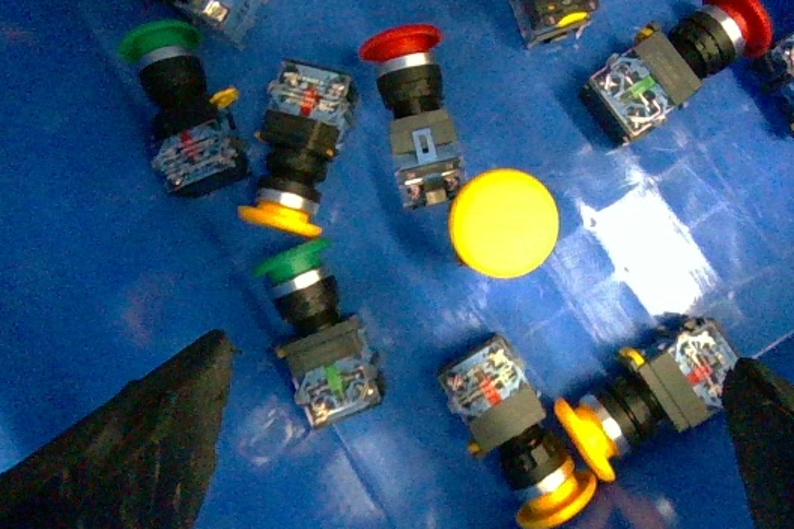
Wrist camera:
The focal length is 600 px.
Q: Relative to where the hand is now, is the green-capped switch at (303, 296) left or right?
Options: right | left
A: left
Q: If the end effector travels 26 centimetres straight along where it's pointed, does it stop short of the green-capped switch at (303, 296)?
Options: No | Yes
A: No
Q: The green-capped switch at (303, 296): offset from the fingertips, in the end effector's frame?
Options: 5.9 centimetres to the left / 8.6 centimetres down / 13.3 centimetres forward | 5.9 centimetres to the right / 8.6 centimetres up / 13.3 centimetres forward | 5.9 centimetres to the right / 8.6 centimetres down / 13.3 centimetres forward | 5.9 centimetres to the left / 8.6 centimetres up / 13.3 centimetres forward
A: 5.9 centimetres to the left / 8.6 centimetres down / 13.3 centimetres forward
